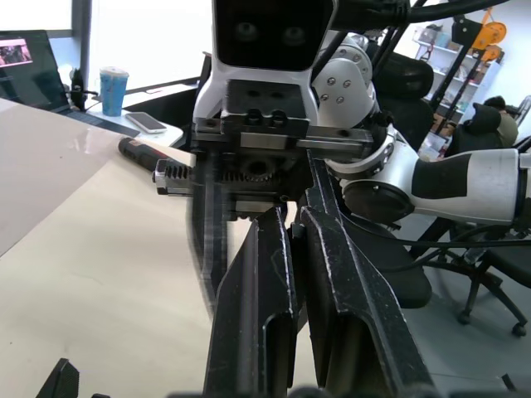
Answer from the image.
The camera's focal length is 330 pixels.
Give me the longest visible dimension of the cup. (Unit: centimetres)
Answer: Probably 14.9 cm.
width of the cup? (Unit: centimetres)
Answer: Probably around 7.2 cm.
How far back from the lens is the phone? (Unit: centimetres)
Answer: About 101.7 cm from the camera.
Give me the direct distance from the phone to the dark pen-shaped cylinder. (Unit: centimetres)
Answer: Just about 50.0 cm.
